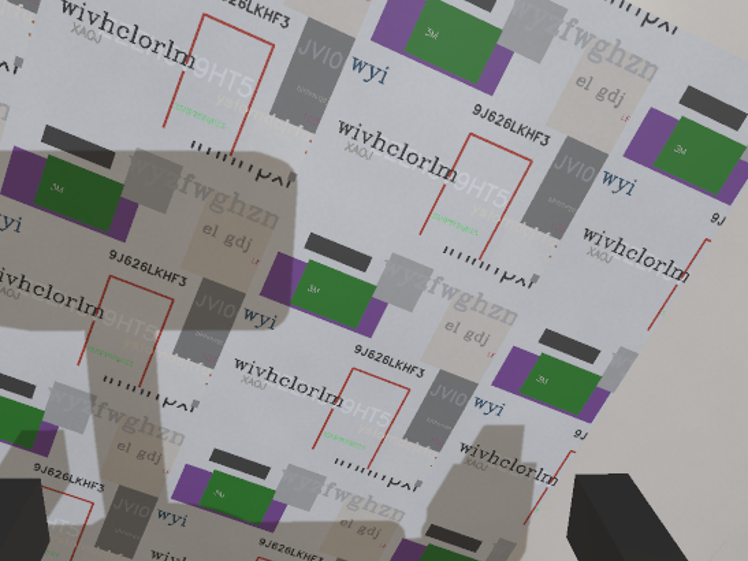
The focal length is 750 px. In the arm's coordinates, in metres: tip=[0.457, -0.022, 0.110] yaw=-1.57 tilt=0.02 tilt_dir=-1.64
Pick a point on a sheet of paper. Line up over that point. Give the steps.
Sheet of paper: at (268, 263)
Going straight down, the gripper lands at: (304, 401)
Error right in the image ≈ -0.008 m
Error up in the image ≈ 0.036 m
Image right, in the arm's axes = (cos(yaw), sin(yaw)) = (cos(-1.57), sin(-1.57)) = (0.001, -1.000)
Image up, in the arm's axes = (-sin(yaw), cos(yaw)) = (1.000, 0.001)
Move = error right × image right + error up × image up = -0.008 × (0.001, -1.000) + 0.036 × (1.000, 0.001) = (0.036, 0.008) m
Goal = tip + move = (0.457, -0.022) + (0.036, 0.008) = (0.493, -0.014) m
Length of the move = √(0.036² + 0.008²) = 0.037 m
Lined up already (within 0.02 m)? 0.037 ≥ 0.02, so no
